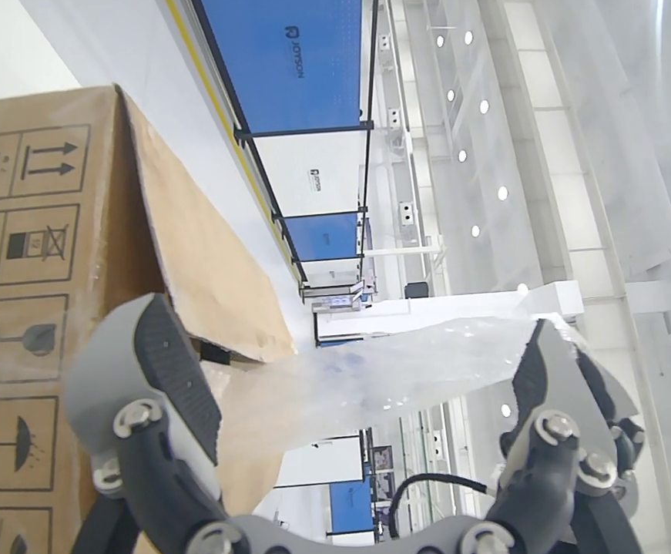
1. Tell me the distance between the camera and point (501, 247). Give it in meters.
About 6.59 metres
2. How far is point (574, 198) away from point (112, 185)? Give it in meters.
About 6.52 metres
3. what is distance of point (463, 156) to the camera
Give it in meters.
About 7.50 metres
